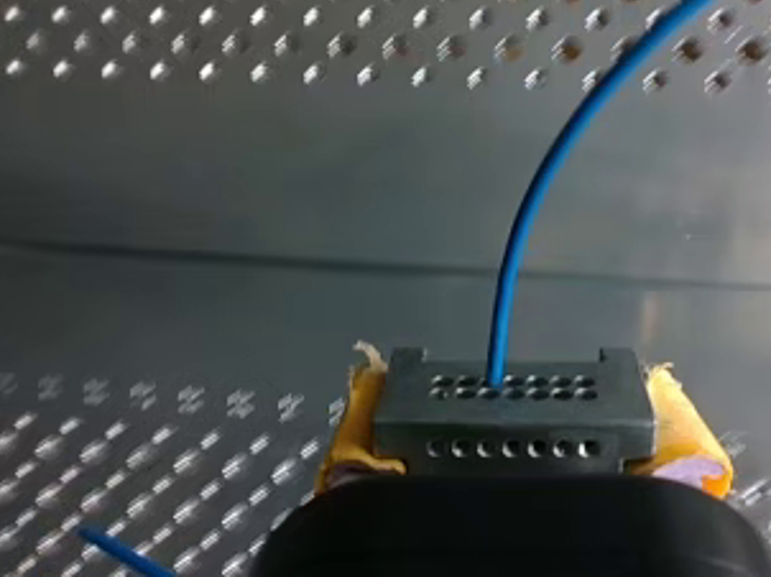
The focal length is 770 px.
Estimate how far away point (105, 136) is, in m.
0.29
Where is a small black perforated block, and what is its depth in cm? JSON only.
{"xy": [562, 422], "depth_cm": 11.5}
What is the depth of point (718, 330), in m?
0.26
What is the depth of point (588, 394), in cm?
12.2
